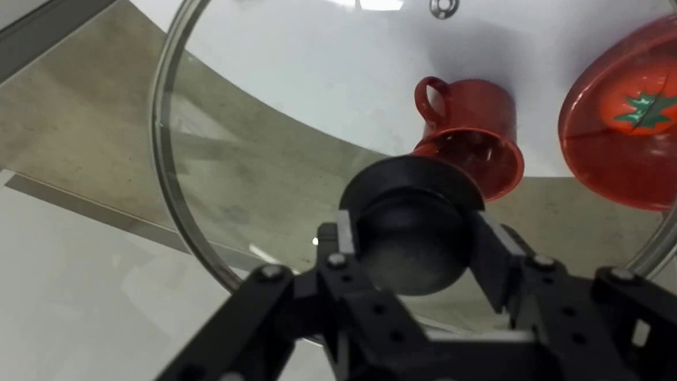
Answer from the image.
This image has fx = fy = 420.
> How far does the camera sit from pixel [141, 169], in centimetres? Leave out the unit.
218
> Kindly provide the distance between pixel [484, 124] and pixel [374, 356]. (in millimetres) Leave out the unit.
297
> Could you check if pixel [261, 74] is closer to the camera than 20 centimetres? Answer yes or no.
no
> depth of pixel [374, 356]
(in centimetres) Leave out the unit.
9
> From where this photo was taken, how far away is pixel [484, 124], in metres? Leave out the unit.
0.35
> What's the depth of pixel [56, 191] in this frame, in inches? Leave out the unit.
101
